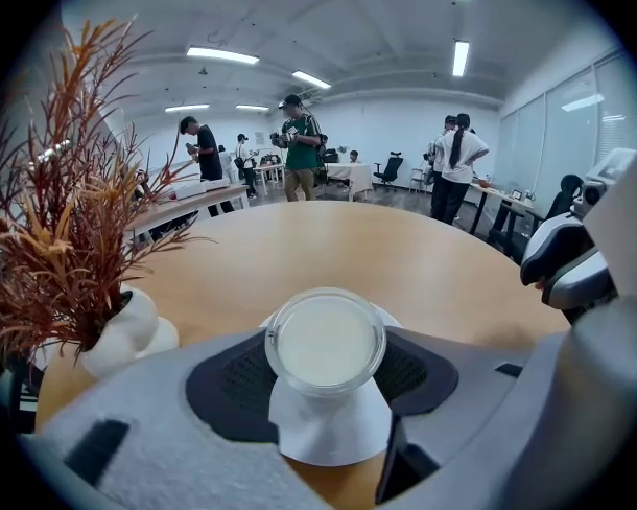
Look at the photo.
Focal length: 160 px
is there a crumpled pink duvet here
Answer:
No.
Report the point-to-point distance between the cup @ column 324, row 342 and the point at column 227, row 118. (Use "None" if it's out of view.)
Answer:
About 700.9 centimetres.
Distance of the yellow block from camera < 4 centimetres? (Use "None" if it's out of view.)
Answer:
None
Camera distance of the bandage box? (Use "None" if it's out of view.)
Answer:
None
